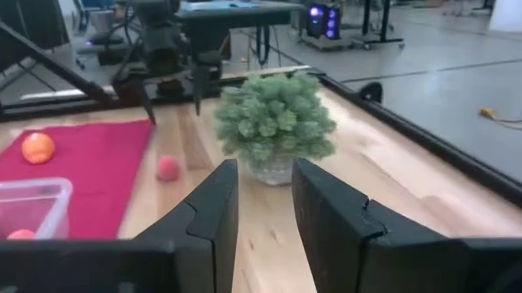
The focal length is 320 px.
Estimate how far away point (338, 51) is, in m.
4.466
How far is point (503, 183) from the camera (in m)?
0.387
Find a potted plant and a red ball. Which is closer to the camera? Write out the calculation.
Potted plant: at (276, 124), depth ≈ 35.5 cm
Red ball: at (169, 166), depth ≈ 44.1 cm
Compare the depths: 35.5 < 44.1
Closer to the camera: potted plant
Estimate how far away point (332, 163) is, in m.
0.468
